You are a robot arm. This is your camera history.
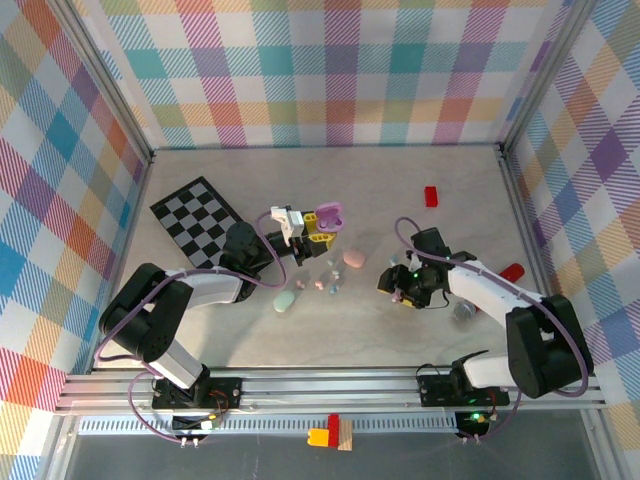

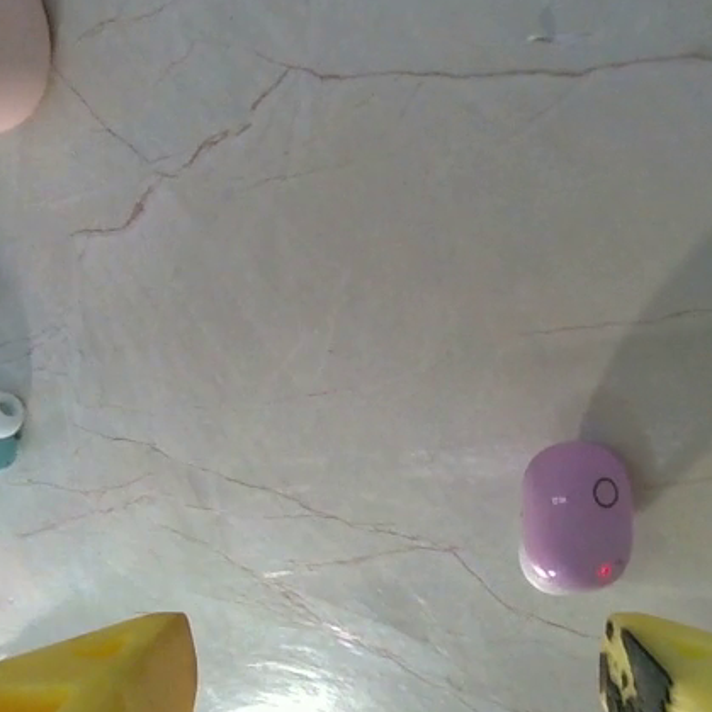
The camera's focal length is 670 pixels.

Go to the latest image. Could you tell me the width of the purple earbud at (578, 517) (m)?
It measures about 0.016 m.
